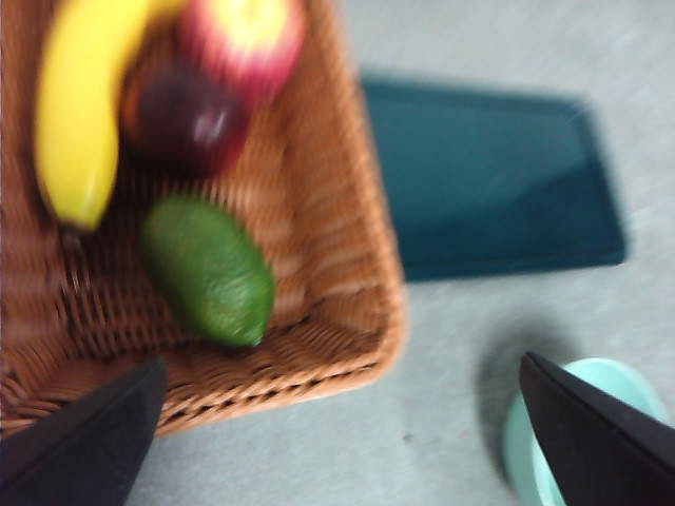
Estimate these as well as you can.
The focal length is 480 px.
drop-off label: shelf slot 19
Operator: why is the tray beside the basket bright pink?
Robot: it's not pink, the tray is dark teal.
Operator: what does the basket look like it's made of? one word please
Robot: wicker
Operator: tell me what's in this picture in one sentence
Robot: a brown woven basket holding a banana and some other fruit sits on a grey surface, with a dark teal tray and a mint-green container next to it.
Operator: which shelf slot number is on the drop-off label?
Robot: it's shelf slot 19.
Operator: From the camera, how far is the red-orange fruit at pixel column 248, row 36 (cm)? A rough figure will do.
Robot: Looks like 26 cm.
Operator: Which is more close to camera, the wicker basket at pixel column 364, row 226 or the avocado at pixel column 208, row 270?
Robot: It's the avocado.
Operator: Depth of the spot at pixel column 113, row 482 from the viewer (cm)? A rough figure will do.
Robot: 10 cm, roughly.
